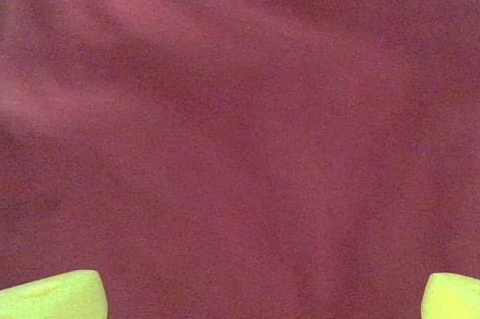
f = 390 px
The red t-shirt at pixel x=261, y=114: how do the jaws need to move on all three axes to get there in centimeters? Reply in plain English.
Getting the fingertips onto the red t-shirt at pixel x=261, y=114 requires moving 0.2 centimetres left, 1.1 centimetres up and 9.1 centimetres forward.
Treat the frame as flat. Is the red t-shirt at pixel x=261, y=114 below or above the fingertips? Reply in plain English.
The red t-shirt at pixel x=261, y=114 appears above the fingertips in the frame.
